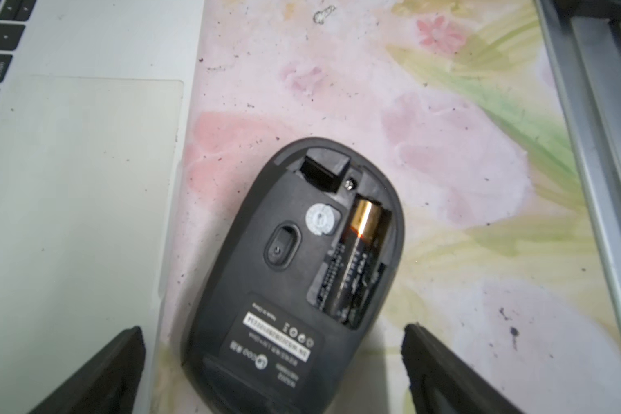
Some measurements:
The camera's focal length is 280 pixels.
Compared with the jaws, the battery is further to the right in the image.
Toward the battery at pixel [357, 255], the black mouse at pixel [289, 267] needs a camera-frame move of 23 millimetres right, 3 millimetres up and 4 millimetres forward.
